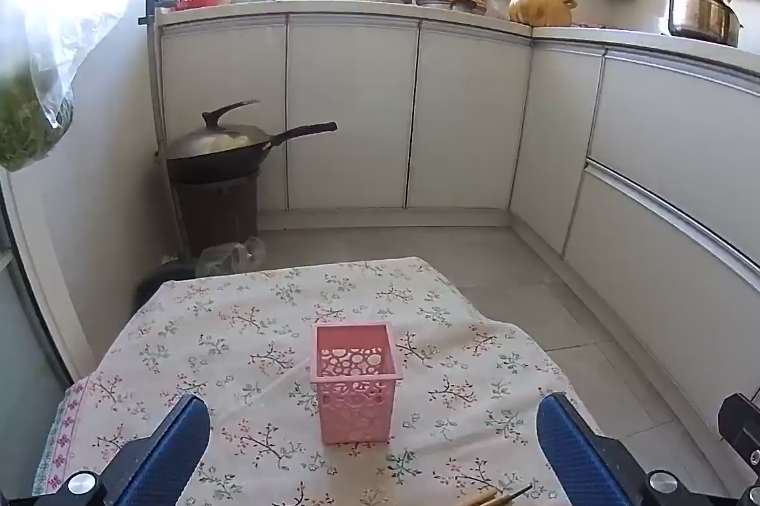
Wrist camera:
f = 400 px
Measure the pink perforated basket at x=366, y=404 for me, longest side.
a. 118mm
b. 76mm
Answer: a. 118mm
